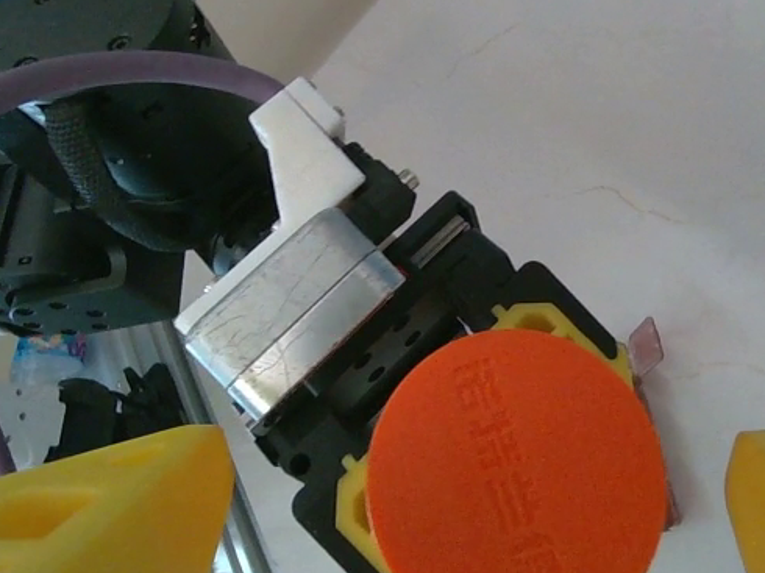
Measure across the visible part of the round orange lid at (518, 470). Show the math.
Physical span ~ 4.7 cm
Edges: (369, 470), (664, 470)
Apparent span = 664 - 369 = 295 px
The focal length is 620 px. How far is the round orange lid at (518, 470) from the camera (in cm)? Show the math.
Depth = focal length * physical span / apparent span = 620 * 4.7 / 295 = 9.9 cm
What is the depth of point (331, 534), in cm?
16.9
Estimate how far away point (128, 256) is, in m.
0.222
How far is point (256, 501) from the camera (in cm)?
53.1
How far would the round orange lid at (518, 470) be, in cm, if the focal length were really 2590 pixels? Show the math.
Depth = focal length * physical span / apparent span = 2590 * 4.7 / 295 = 41.3 cm
